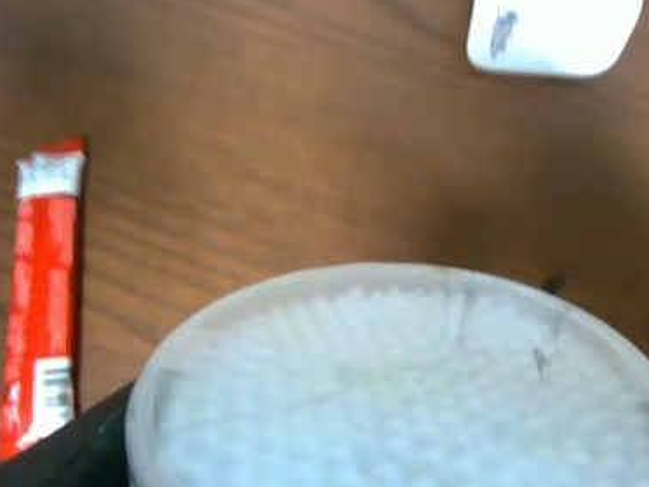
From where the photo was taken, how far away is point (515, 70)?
0.315 metres

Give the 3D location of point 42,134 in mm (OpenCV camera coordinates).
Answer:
(-152, -60, 331)

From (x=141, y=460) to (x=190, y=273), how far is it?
229 millimetres

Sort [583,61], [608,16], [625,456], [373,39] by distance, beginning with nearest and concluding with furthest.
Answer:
[625,456] → [608,16] → [583,61] → [373,39]

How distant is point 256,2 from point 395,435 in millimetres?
331

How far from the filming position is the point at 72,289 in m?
0.295

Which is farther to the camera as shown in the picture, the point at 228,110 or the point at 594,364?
the point at 228,110

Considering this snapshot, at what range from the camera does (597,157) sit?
301 mm

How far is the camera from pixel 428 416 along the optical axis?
7.5 cm

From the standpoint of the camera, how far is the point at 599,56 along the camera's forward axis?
0.296 m

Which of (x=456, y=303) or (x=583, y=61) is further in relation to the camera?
(x=583, y=61)

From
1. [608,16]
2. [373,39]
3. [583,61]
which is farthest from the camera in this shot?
[373,39]

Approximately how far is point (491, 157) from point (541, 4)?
0.084m

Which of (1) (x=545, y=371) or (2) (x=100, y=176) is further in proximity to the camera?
(2) (x=100, y=176)

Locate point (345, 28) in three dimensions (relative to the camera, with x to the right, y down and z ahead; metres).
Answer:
(0.013, -0.131, 0.340)

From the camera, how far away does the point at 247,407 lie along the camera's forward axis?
0.255ft

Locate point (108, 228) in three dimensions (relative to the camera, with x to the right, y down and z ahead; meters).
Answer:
(-0.110, -0.008, 0.310)

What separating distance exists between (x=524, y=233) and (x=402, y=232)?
65mm

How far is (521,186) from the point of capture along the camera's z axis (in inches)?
11.78

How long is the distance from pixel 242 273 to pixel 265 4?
171 mm

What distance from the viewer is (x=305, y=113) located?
32.3 cm

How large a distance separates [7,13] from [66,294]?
188mm

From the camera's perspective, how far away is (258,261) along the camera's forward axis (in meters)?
0.298
